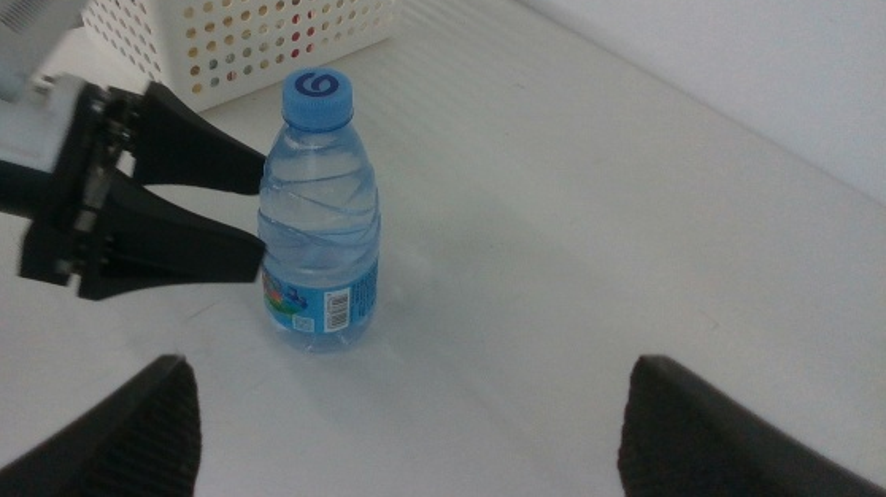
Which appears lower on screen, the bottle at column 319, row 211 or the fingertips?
the fingertips
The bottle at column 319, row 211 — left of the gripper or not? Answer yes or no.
yes
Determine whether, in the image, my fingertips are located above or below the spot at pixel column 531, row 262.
below
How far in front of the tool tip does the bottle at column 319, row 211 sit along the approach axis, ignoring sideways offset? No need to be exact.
21 centimeters
